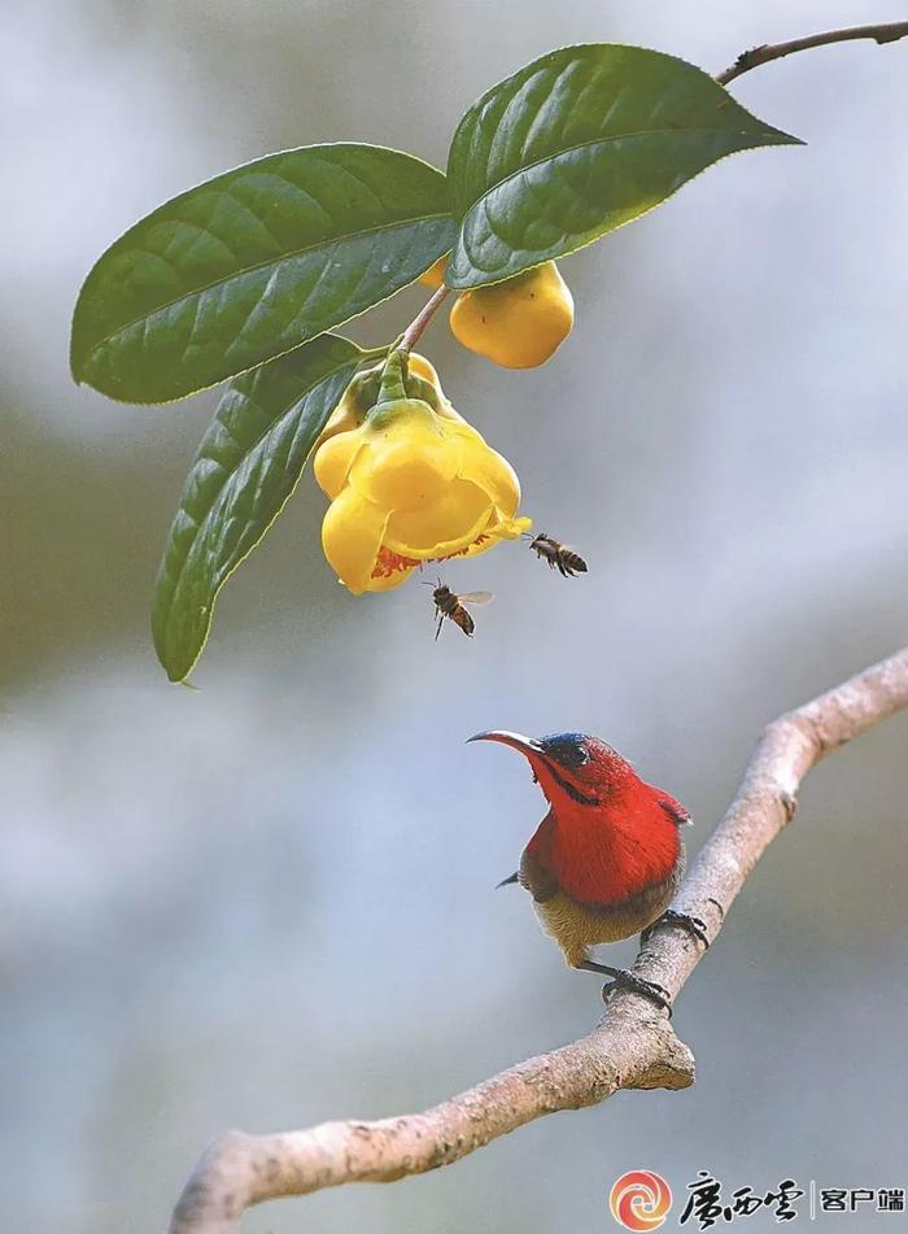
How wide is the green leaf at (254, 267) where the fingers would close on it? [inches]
1.6 inches
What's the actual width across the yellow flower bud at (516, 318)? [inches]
1.1 inches
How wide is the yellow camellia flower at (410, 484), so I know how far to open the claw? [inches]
1.9 inches
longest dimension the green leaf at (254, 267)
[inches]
3.5 inches
